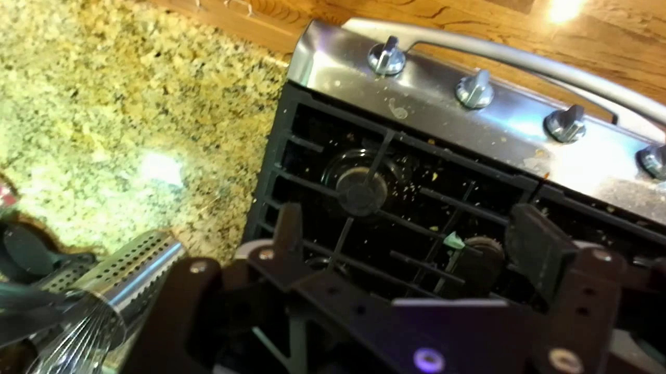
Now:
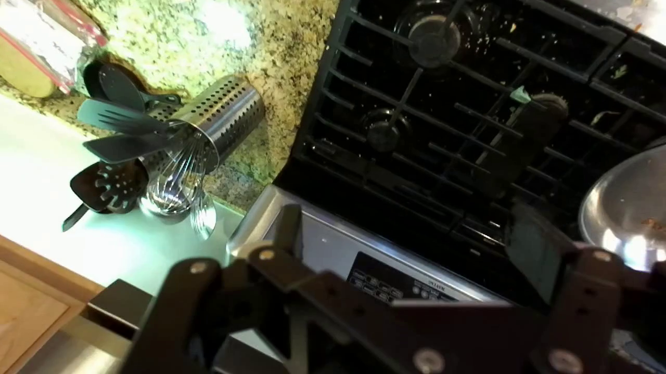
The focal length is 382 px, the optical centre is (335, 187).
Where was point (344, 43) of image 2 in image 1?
[271, 196]
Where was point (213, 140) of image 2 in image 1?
[120, 310]
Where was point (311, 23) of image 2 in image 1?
[237, 177]
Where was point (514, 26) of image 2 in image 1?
[435, 175]
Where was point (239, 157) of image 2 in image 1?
hidden
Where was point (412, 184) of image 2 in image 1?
hidden
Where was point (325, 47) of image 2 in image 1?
[253, 199]
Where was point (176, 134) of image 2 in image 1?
[78, 302]
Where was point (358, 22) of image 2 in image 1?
[283, 176]
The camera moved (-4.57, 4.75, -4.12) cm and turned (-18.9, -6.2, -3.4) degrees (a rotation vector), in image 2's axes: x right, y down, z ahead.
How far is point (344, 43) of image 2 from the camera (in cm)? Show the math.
In image 1: (271, 196)
Lens distortion: small
Without the rotation = (271, 196) rotated by (18.9, 6.2, 3.4) degrees = (315, 64)
Parallax in x = 315 - 344 = -29 px
Pixels from centre = 315 - 335 = -20 px
Depth = (focal length * move right - pixels from centre * move ahead) / parallax = (382 * (-4.57) - (-20) * (-4.12)) / (-29) = (-1745.74 - 82.4) / (-29) = -1828.14 / (-29) = 63.0 cm
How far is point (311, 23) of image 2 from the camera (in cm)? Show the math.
In image 1: (237, 177)
Lens distortion: small
Without the rotation = (237, 177) rotated by (18.9, 6.2, 3.4) degrees = (280, 42)
Parallax in x = 280 - 311 = -31 px
Pixels from centre = 280 - 335 = -55 px
Depth = (focal length * move right - pixels from centre * move ahead) / parallax = (382 * (-4.57) - (-55) * (-4.12)) / (-31) = (-1745.74 - 226.6) / (-31) = -1972.34 / (-31) = 63.6 cm
